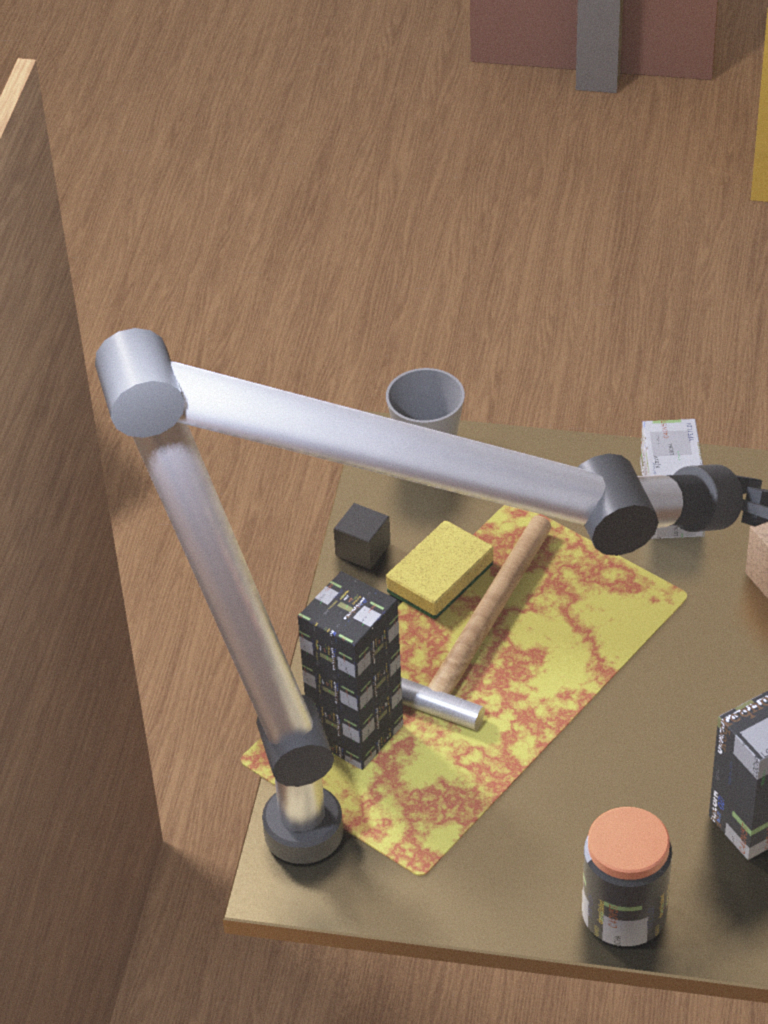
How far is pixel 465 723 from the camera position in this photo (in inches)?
104.49

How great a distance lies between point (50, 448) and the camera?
2.944m

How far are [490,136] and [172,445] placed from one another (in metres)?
2.886

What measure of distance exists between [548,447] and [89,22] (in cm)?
256.2

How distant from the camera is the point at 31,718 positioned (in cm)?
298.1

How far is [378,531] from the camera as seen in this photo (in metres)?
2.815

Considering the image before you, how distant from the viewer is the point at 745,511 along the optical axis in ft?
7.603

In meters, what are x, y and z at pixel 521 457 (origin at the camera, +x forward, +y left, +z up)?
(2.188, -0.119, 0.047)

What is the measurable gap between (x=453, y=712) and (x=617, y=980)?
1.136 feet

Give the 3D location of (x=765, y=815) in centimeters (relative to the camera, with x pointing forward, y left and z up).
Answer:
(250.1, -37.8, -30.1)

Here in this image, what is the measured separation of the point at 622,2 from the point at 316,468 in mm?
1234

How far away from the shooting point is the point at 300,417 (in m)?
2.110

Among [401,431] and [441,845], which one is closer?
[401,431]

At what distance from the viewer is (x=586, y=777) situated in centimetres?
262.0

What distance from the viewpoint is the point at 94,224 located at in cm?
475.2

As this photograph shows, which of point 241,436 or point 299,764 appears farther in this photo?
point 299,764

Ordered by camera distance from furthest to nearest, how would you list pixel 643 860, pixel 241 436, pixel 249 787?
pixel 249 787
pixel 643 860
pixel 241 436
